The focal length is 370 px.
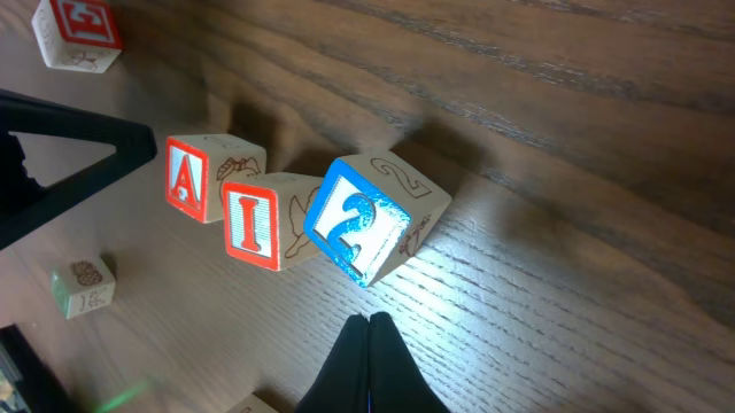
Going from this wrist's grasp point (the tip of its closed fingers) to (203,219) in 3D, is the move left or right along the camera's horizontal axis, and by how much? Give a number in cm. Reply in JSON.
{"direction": "left", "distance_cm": 6.5}

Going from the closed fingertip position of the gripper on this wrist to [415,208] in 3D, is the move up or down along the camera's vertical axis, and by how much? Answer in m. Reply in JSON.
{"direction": "up", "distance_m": 0.034}

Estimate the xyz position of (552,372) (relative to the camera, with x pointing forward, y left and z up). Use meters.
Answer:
(0.115, -0.059, -0.052)

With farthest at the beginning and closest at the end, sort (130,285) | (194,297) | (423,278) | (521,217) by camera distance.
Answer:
(130,285) > (194,297) > (423,278) > (521,217)

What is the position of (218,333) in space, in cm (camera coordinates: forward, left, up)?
(21.7, 8.5, -7.5)

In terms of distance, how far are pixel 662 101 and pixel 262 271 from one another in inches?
6.52

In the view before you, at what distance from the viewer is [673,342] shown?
96 millimetres

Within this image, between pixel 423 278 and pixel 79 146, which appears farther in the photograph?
pixel 79 146

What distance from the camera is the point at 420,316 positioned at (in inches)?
5.43

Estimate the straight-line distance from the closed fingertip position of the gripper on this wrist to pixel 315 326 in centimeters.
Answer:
8.2

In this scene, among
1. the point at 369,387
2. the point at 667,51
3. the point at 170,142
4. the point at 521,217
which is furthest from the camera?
the point at 170,142

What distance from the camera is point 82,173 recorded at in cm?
16.6

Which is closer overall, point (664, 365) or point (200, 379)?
point (664, 365)

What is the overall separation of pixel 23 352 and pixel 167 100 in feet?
1.56

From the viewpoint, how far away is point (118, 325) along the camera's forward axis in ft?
0.98

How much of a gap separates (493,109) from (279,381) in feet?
0.55

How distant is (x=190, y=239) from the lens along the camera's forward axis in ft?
0.71

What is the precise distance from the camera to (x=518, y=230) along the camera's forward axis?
0.370ft

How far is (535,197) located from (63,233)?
0.39 metres

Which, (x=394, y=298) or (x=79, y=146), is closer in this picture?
(x=394, y=298)

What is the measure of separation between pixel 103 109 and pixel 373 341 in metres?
0.26

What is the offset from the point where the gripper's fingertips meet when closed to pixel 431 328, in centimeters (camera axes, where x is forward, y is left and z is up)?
(4.2, -2.5, -1.1)

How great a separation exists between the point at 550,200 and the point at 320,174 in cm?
8.5

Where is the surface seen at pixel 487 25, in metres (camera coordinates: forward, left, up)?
(0.107, -0.036, 0.052)

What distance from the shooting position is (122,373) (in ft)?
1.04

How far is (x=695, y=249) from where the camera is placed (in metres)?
0.09

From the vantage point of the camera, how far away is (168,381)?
0.27 m
